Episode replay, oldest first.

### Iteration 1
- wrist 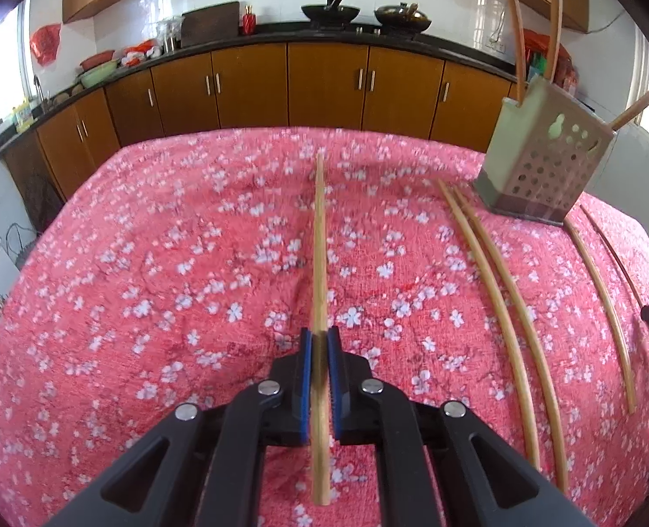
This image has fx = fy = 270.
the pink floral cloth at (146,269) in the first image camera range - 6 in
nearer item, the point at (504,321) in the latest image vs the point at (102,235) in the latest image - The point at (504,321) in the latest image

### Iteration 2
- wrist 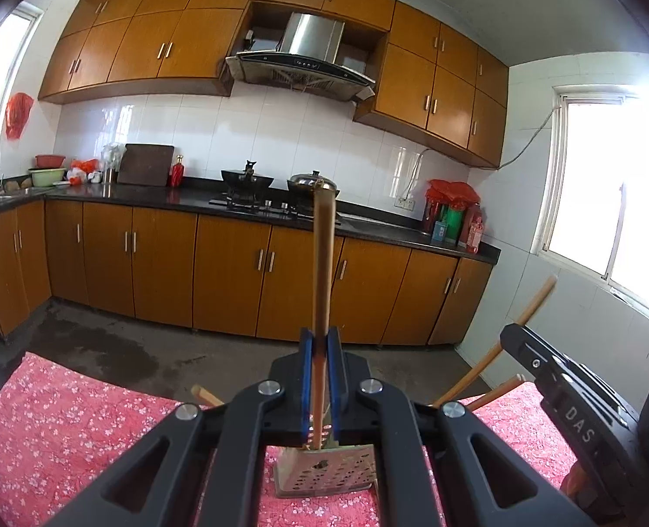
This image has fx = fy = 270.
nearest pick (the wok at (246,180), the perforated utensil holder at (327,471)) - The perforated utensil holder

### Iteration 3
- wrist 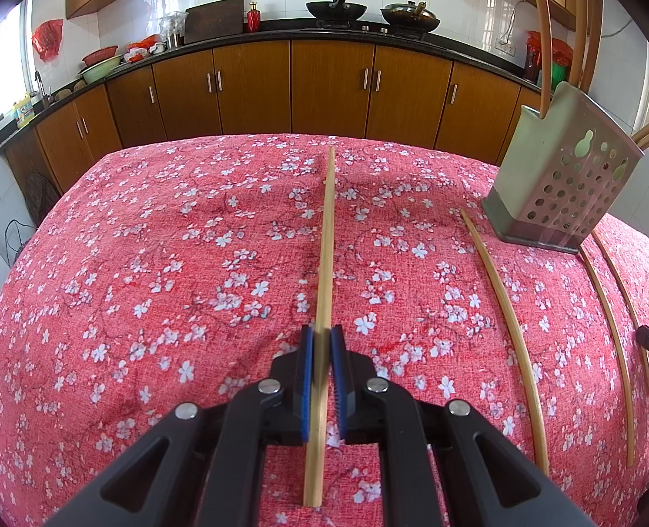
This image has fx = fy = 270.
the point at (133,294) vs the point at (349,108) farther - The point at (349,108)
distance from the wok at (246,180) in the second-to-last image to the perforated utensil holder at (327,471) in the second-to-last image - 54 in
